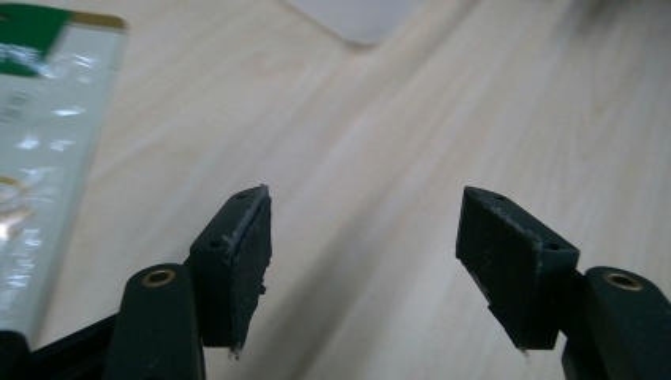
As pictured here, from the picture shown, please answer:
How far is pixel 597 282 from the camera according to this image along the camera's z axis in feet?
0.209

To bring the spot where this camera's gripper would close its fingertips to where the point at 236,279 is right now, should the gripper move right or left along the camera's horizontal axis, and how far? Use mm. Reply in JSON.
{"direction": "left", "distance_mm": 29}

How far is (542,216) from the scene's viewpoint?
0.182 metres

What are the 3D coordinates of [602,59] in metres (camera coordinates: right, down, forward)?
(0.194, -0.095, 0.248)

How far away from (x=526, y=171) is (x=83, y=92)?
23.7 centimetres

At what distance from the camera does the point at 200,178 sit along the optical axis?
0.161 meters

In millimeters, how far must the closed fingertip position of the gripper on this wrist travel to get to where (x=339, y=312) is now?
56

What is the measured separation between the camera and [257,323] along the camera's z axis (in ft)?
0.456

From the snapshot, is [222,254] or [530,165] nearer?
[222,254]

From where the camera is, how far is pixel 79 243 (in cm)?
14.1

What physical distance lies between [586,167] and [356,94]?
0.467ft

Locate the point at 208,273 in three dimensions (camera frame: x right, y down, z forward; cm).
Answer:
(-2.5, 1.6, 6.6)

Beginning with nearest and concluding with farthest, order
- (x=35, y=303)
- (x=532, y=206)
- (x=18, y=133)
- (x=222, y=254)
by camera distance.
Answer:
(x=222, y=254), (x=35, y=303), (x=18, y=133), (x=532, y=206)

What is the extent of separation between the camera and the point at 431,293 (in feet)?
0.509

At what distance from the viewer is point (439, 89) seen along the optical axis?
20.9 cm

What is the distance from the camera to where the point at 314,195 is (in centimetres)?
16.7

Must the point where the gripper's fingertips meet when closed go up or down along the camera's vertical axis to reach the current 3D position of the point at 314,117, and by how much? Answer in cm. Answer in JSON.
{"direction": "up", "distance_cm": 4.6}

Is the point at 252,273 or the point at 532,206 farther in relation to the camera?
the point at 532,206

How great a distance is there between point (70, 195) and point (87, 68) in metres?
0.071

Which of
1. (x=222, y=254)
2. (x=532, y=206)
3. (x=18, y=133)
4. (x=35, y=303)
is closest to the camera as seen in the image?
(x=222, y=254)

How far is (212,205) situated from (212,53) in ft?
0.303

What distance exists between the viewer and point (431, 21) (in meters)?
0.235

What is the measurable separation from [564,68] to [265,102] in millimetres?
206

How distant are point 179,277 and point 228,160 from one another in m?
0.110

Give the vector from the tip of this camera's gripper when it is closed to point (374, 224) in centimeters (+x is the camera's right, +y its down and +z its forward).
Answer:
(0.9, 0.9, 5.2)

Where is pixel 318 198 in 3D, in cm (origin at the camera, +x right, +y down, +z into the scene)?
(-0.8, 0.4, 16.7)
